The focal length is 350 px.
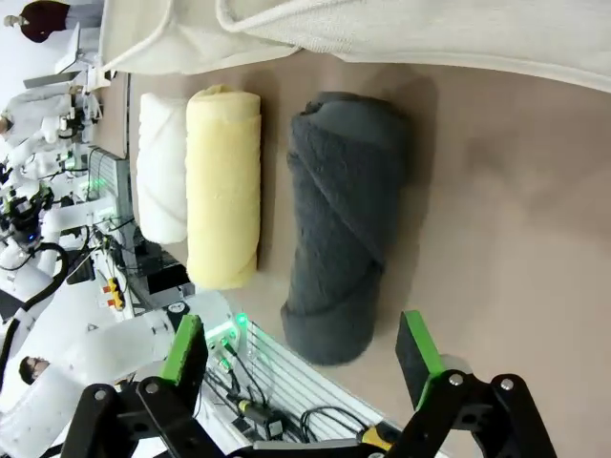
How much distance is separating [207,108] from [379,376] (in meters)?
0.304

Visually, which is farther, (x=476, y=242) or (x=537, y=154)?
(x=476, y=242)

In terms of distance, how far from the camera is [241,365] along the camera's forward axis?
80.0 centimetres

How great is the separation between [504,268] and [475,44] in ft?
0.469

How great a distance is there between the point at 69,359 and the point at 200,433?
2.076ft

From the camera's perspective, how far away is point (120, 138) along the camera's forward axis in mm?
1491

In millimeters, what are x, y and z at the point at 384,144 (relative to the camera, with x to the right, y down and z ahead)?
(48, -56, 205)

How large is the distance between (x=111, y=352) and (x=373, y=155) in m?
0.625

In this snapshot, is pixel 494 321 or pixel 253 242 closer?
pixel 494 321

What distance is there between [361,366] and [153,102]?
409 millimetres

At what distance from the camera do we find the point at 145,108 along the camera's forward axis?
1.374ft

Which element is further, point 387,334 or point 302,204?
point 387,334

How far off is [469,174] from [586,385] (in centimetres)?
17.2

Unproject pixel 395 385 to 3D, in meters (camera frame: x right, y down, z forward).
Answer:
(0.082, 0.138, 0.289)

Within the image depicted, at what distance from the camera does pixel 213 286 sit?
373 mm

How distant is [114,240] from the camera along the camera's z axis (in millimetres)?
1712

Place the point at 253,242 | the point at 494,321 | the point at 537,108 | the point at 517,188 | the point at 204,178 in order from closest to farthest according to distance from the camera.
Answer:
the point at 537,108 → the point at 517,188 → the point at 494,321 → the point at 204,178 → the point at 253,242

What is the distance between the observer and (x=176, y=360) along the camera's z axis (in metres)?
0.104

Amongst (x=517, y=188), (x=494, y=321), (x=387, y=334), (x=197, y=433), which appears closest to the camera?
(x=197, y=433)

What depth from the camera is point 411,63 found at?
0.733ft

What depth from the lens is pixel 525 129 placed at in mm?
178

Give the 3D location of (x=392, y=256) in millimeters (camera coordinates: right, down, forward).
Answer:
(69, 17, 270)

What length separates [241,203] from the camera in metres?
0.354
